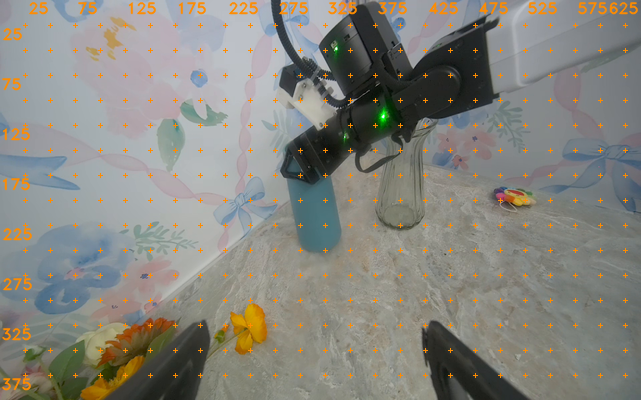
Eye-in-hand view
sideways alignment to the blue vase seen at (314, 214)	0.3 cm to the right
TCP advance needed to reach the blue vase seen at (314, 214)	31.1 cm
